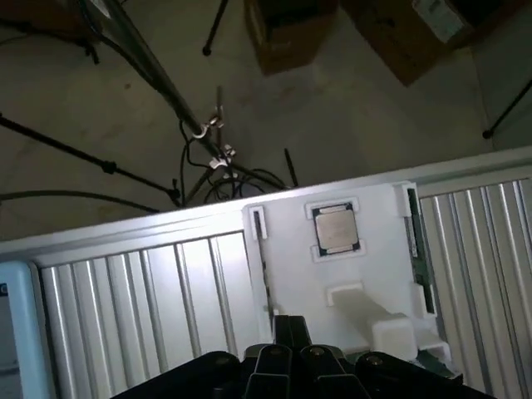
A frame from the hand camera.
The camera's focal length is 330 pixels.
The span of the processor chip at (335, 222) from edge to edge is 0.04m.
